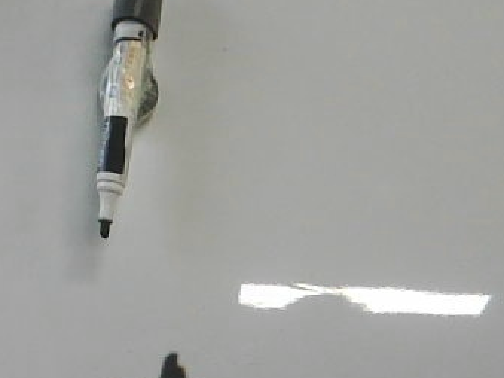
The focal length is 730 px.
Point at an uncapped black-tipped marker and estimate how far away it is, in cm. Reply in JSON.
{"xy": [122, 98], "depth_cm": 35.5}
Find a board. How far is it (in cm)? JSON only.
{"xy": [455, 127], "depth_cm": 35.9}
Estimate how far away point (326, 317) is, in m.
0.354
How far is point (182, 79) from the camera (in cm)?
36.6
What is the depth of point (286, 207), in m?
0.359
